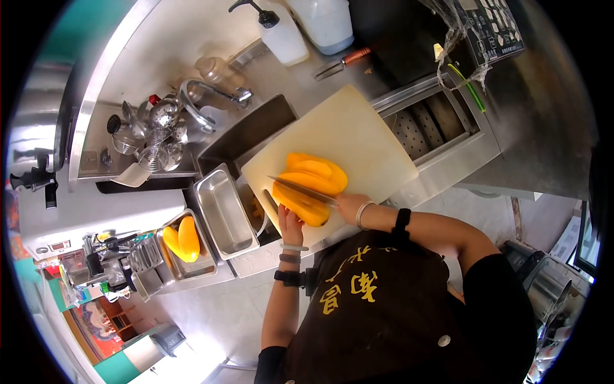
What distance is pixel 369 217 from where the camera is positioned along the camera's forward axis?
0.377 metres

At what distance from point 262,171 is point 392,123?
1.636ft

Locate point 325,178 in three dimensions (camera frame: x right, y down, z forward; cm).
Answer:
(4.7, -3.2, 45.6)

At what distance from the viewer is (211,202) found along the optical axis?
0.595 meters

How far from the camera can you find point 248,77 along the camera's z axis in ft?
1.882

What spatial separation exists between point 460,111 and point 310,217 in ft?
1.868

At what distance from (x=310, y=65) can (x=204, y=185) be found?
0.518 metres

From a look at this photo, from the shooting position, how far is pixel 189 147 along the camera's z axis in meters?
0.622

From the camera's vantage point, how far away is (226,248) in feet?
1.882

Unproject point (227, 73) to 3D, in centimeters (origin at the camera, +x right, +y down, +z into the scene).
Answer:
(-28.3, -43.2, 58.2)

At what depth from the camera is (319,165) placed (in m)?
0.458

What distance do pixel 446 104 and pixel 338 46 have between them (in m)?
0.396

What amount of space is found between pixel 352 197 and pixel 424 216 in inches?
6.34

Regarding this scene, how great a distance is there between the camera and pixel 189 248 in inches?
24.32

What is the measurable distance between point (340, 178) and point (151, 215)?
1.114 m

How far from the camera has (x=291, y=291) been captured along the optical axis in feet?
1.285

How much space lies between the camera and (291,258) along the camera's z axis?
1.425 feet

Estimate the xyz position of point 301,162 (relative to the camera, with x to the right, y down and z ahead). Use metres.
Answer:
(-0.009, -0.073, 0.478)
